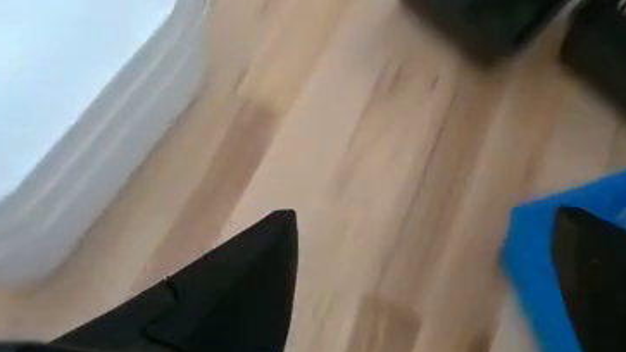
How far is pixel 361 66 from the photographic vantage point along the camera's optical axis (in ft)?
1.286

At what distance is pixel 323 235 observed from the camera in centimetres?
34.7

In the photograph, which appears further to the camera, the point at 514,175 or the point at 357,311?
the point at 514,175

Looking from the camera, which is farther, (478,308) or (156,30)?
(478,308)

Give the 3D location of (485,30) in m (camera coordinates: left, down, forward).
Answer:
(-0.120, -0.101, 0.373)

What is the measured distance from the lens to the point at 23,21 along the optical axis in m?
0.334

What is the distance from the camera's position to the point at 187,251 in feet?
1.108

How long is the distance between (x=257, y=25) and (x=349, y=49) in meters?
0.067

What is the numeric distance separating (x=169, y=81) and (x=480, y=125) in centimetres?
20.8

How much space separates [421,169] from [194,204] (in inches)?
5.75

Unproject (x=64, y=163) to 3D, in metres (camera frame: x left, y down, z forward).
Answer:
(0.111, -0.006, 0.263)

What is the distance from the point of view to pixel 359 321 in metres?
0.330

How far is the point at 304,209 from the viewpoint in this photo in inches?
13.85

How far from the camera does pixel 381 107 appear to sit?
1.252ft

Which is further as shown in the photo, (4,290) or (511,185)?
(511,185)

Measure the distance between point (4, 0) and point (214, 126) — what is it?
0.139 metres

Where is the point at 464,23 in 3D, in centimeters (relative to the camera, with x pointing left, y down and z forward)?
(-10.7, -10.7, 37.8)

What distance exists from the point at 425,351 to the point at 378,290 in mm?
43

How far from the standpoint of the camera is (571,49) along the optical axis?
1.243ft

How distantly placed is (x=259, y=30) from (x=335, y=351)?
8.69 inches

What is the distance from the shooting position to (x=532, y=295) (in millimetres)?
316

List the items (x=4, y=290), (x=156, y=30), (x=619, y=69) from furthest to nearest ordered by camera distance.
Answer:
(x=619, y=69) → (x=4, y=290) → (x=156, y=30)

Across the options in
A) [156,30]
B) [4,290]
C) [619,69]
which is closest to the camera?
[156,30]
